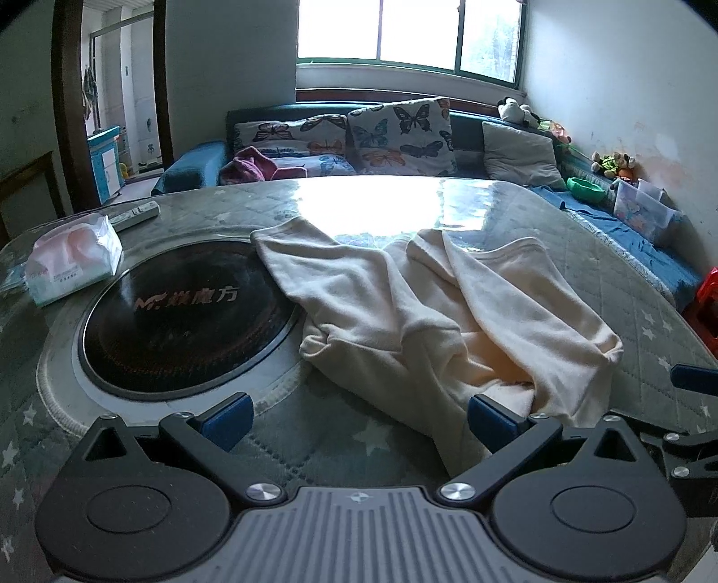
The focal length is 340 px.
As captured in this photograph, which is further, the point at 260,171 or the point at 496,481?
the point at 260,171

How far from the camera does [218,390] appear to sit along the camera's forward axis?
0.212 m

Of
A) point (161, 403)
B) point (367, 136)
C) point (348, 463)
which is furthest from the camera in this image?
point (367, 136)

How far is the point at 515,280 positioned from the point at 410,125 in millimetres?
1685

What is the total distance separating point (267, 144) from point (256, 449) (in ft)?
5.621

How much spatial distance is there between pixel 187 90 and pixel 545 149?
228.8 cm

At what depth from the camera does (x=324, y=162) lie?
1518mm

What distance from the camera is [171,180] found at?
1.032m

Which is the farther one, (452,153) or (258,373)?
(452,153)

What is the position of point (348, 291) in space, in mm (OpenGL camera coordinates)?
(-11, 21, -274)

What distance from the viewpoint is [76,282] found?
10.39 inches

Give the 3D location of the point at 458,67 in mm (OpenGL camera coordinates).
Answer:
(840, 2155, -2182)

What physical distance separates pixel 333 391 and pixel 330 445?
40mm

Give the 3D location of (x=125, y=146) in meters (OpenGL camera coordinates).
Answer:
(-2.796, 2.024, -2.822)

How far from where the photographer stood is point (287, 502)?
58 millimetres

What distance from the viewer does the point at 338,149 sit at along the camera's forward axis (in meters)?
1.636

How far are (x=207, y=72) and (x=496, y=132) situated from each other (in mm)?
1793

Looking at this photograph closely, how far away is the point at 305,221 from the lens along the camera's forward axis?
379 mm

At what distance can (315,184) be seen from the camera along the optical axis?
52.5 centimetres

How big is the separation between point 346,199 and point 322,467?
0.401m

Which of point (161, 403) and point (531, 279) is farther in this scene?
point (531, 279)

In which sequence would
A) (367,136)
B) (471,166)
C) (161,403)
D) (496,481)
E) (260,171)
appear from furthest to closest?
(471,166) > (367,136) > (260,171) > (161,403) > (496,481)

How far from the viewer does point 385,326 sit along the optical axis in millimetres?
230
